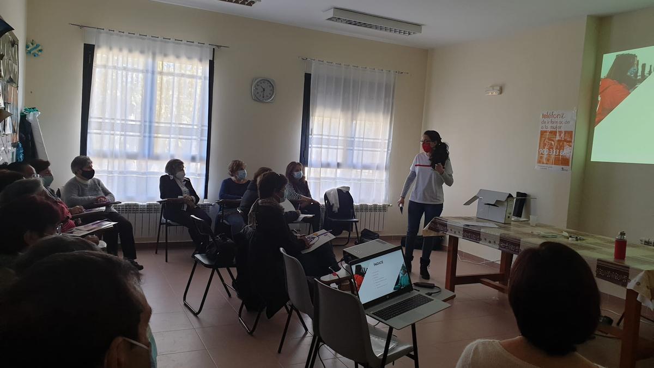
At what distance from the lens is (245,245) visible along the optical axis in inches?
144

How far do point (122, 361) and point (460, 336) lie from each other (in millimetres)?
3409

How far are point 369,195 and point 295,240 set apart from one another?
3613mm

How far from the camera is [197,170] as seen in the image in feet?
19.3

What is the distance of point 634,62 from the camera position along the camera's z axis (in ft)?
15.3

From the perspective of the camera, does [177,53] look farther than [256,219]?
Yes

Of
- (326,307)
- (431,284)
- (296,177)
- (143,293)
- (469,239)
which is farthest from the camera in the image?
(296,177)

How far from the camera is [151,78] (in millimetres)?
5551

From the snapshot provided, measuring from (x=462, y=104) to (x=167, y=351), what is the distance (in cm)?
510

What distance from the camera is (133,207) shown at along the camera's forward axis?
558 centimetres

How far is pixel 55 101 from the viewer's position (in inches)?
207

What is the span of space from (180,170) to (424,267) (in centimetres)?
303

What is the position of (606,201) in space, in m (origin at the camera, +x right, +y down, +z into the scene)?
(2.95, 0.19, 4.93)

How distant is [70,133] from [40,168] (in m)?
1.35

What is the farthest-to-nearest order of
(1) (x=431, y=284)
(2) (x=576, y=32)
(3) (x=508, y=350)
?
(2) (x=576, y=32) > (1) (x=431, y=284) > (3) (x=508, y=350)

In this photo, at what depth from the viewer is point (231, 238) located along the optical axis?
16.1 feet

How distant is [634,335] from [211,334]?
2833 millimetres

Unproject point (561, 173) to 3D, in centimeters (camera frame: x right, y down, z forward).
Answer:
(260, -11, 520)

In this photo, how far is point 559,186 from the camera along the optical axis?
520cm

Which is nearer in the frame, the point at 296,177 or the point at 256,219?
the point at 256,219

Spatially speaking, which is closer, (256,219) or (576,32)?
(256,219)

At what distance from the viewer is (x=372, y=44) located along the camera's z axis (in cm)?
683

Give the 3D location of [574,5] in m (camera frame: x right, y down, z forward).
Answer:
(2.46, -1.77, 4.65)
